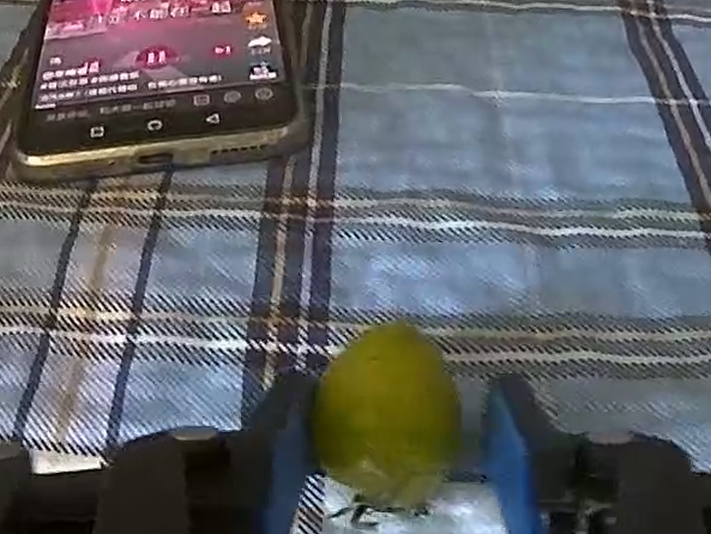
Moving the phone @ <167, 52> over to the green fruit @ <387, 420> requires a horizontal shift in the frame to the right.
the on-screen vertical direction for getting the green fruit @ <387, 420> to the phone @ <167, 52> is up
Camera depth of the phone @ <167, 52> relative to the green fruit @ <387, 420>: farther.
